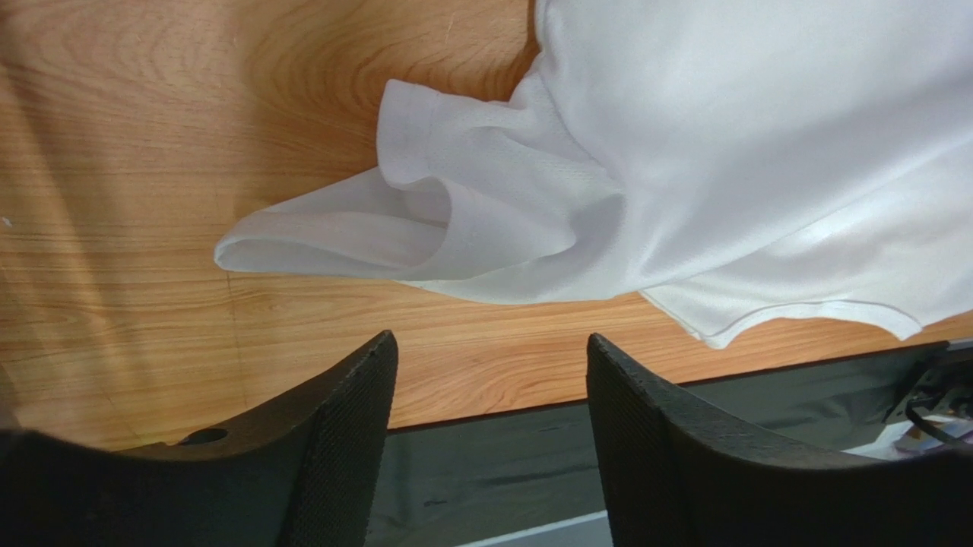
If you want to line up with the white cloth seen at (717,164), is it a left or a right move? Answer: Right
Ignoring left-right and up-down, how far ahead of the fingers along the approach axis is the white cloth? Use meters. Answer: 0.091 m
